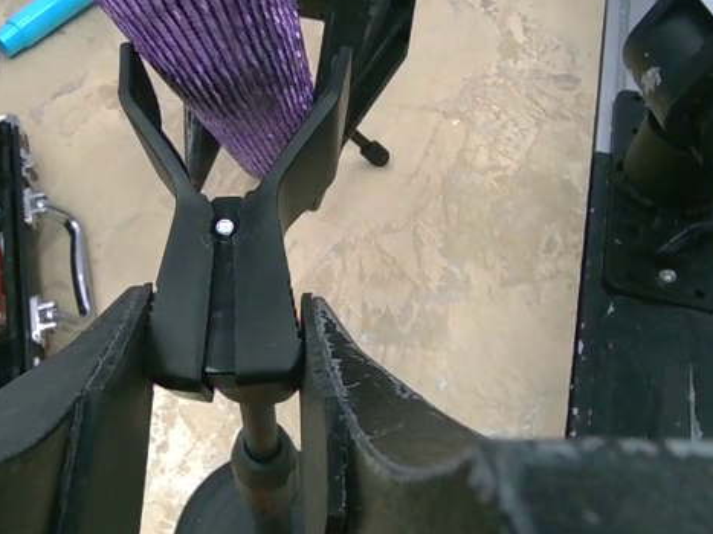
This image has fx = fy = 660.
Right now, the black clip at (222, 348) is 3 centimetres from the gripper tips.
